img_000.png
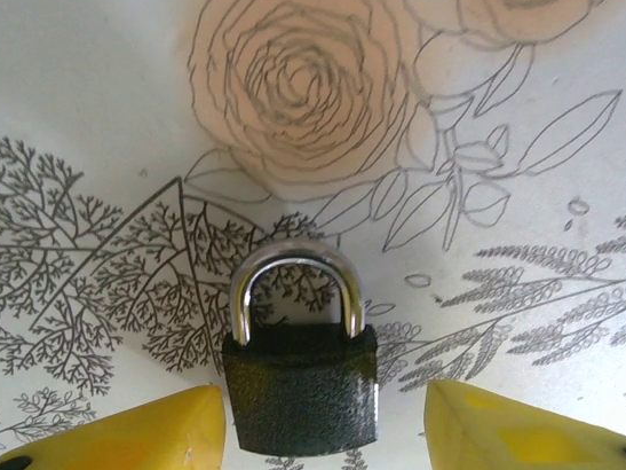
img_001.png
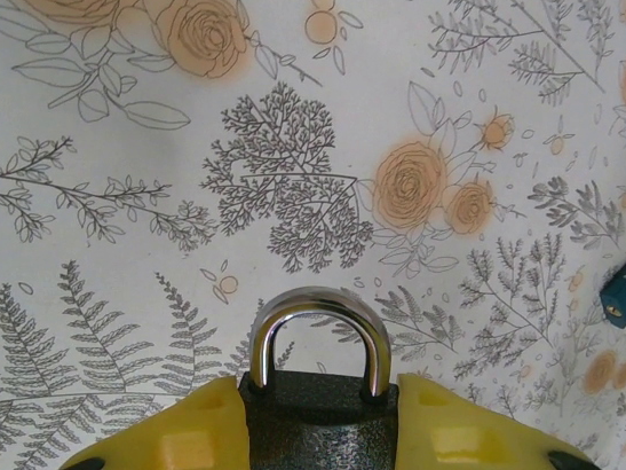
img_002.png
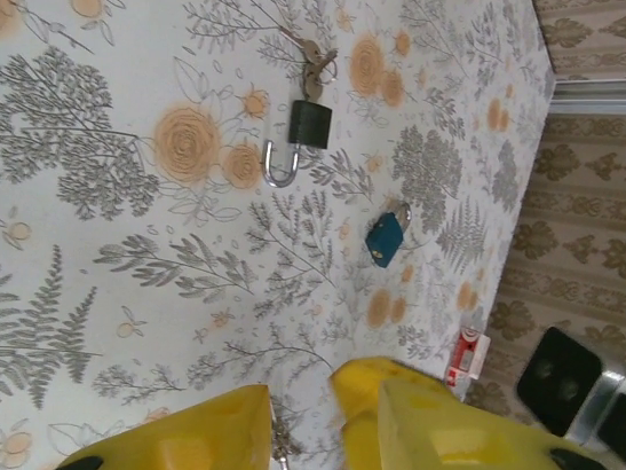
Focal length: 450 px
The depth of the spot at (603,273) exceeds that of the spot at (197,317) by 40.4 centimetres.
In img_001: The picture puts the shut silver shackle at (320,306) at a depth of 8.2 centimetres.
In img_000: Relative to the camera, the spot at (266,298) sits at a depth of 9.5 centimetres.
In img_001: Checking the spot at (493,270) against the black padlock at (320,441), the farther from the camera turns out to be the spot at (493,270).
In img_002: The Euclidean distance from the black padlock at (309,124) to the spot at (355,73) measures 7.4 centimetres.
